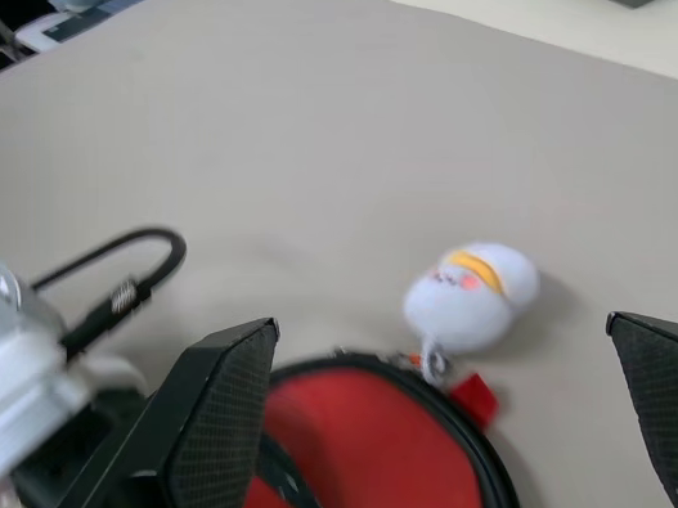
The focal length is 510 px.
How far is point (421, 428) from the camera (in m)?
0.232
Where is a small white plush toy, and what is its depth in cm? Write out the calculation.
Position in the image: (468, 300)
Endpoints: (415, 331), (531, 262)
Span in the image = √((531 − 415)² + (331 − 262)²) = 135 px
Actual span ≈ 6.8 cm
Depth = focal length × actual span / span in the image = 510 × 6.8 / 135 = 25.7 cm
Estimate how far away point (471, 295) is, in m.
0.243
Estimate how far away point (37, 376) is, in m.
0.132
